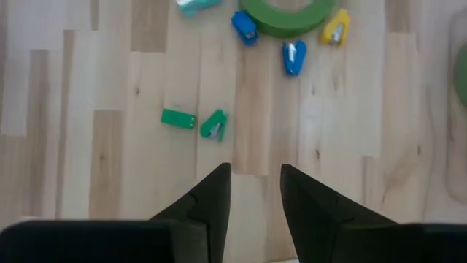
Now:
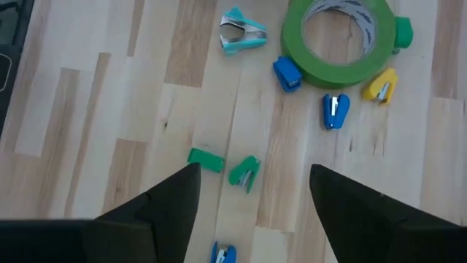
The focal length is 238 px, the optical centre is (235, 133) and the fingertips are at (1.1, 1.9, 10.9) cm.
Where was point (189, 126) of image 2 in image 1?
[159, 90]
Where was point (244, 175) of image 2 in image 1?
[214, 128]
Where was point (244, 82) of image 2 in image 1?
[205, 41]
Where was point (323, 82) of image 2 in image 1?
[279, 31]
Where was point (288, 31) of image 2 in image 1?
out of view
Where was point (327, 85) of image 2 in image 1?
[284, 33]
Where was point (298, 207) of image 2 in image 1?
[269, 151]
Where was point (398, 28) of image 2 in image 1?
out of view
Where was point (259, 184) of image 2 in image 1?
[231, 133]
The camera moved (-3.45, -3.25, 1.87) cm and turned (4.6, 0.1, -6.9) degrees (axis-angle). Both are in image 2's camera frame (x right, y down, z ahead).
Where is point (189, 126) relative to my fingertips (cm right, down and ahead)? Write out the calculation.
Same point in image 1: (159, 90)
Lens distortion: small
Without the rotation = (159, 90) rotated by (-4.6, -0.1, 6.9) degrees = (164, 101)
Disparity in x = 164 − 189 = -25 px
Pixels from centre = 164 − 235 = -71 px
Depth = (focal length × move right − pixels from centre × move ahead) / disparity = (238 × (-3.45) − (-71) × 1.87) / (-25) = (-821.1 − (-132.77)) / (-25) = -688.33 / (-25) = 27.5 cm
Right of the camera = (x − centre x) × depth / focal length = (189 − 235) × 27.5 / 238 = -5.3 cm
Down from the camera = (y − centre y) × depth / focal length = (126 − 133) × 27.5 / 238 = -0.8 cm
From the fingertips = (right, down, depth) − fingertips = (-5.3, -0.8, 27.5) − (1.1, 1.9, 10.9) = (-6.4, -2.7, 16.6) cm
Would the fingertips close on that exact spot? no
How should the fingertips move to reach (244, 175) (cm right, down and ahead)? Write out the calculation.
Same point in image 1: (214, 128)
Lens distortion: small
Without the rotation = (214, 128) rotated by (-4.6, -0.1, 6.9) degrees = (213, 145)
Disparity in x = 213 − 244 = -31 px
Pixels from centre = 213 − 235 = -22 px
Depth = (focal length × move right − pixels from centre × move ahead) / disparity = (238 × (-3.45) − (-22) × 1.87) / (-31) = (-821.1 − (-41.14)) / (-31) = -779.96 / (-31) = 25.2 cm
Right of the camera = (x − centre x) × depth / focal length = (244 − 235) × 25.2 / 238 = 1.0 cm
Down from the camera = (y − centre y) × depth / focal length = (175 − 133) × 25.2 / 238 = 4.4 cm
From the fingertips = (right, down, depth) − fingertips = (1.0, 4.4, 25.2) − (1.1, 1.9, 10.9) = (-0.1, 2.5, 14.3) cm
Would the fingertips close on that exact spot? no
